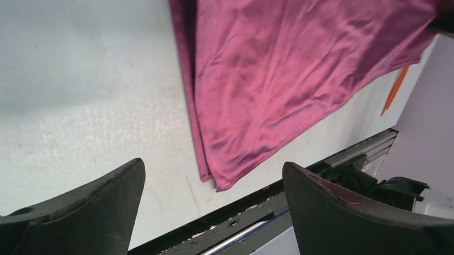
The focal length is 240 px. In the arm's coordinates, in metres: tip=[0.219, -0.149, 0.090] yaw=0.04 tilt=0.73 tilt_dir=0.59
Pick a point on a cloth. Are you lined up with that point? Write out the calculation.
Cloth: pixel (280, 57)
Spot straight below the gripper: (153, 119)
Offset right in the image ≈ 0.152 m
Offset up in the image ≈ 0.032 m
Image right, in the arm's axes = (cos(yaw), sin(yaw)) = (cos(0.04), sin(0.04)) = (0.999, 0.040)
Image up, in the arm's axes = (-sin(yaw), cos(yaw)) = (-0.040, 0.999)
Move = offset right · image right + offset up · image up = 0.152 · (0.999, 0.040) + 0.032 · (-0.040, 0.999) = (0.151, 0.038) m
Goal = tip + move = (0.219, -0.149) + (0.151, 0.038) = (0.370, -0.111) m
Distance to move = √(0.151² + 0.038²) = 0.156 m
Lined up (within 0.02 m)? 0.156 ≥ 0.02, so no
